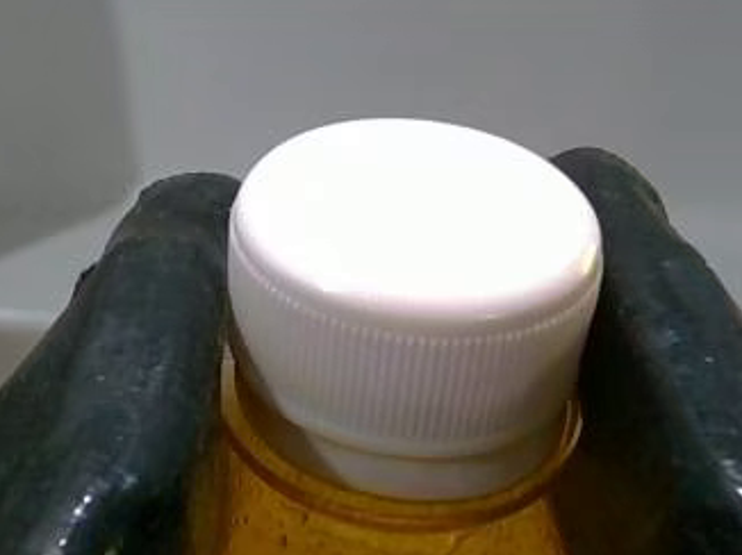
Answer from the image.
Width of the white cap located at (417, 280) greater than 5 cm?
Answer:
No
Need depth of the white cap located at (417, 280) from the camera. Give it in centimetres.
Answer:
6.3
